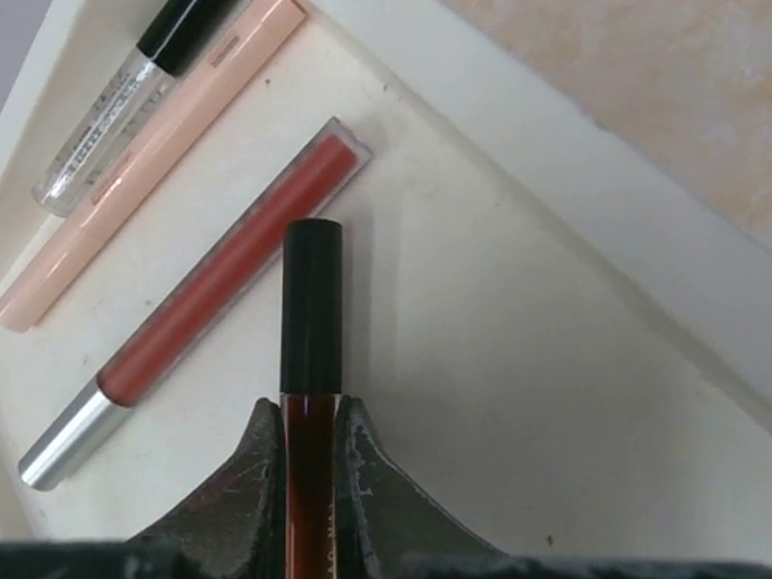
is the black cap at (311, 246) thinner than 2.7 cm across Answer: Yes.
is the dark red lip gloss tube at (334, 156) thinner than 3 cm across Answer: Yes.
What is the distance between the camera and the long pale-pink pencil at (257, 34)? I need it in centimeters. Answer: I'd estimate 17 cm.
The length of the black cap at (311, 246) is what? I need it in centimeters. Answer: Estimated 4 cm.
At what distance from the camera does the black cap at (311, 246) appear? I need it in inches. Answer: 6 in or so.
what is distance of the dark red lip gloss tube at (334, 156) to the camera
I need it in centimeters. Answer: Around 15 cm.
